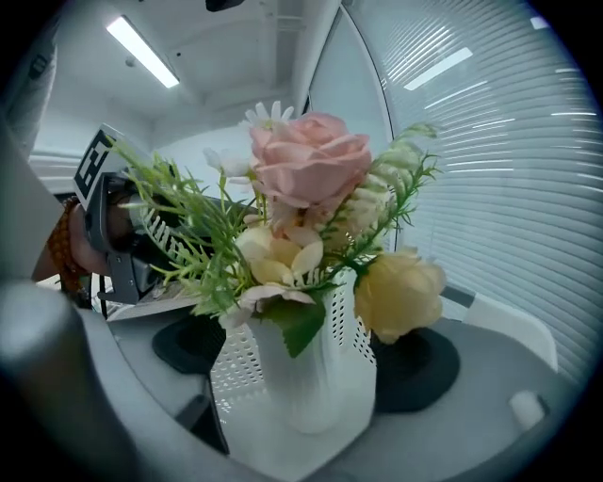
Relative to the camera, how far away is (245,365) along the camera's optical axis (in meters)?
0.462

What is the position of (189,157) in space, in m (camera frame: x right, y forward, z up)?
(-2.168, 2.130, 1.572)

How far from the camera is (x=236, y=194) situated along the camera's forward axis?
2.413m

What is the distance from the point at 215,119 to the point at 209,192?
1488 millimetres

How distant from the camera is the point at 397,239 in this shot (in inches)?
23.80

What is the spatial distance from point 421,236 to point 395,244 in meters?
0.155

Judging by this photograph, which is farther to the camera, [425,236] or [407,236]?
[407,236]

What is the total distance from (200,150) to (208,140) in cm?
24.4

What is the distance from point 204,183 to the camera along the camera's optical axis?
230.3 centimetres

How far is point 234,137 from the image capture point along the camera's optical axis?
218.1 cm

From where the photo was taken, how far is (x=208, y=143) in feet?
6.978

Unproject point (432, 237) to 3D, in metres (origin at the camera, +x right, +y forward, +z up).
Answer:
(0.489, 0.415, 0.001)

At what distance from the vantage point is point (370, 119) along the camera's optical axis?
1.877 feet

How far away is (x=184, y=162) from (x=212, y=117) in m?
1.051

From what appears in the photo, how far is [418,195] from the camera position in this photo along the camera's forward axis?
44.9cm

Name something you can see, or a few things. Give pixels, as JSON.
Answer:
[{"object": "white pot", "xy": [292, 400]}]
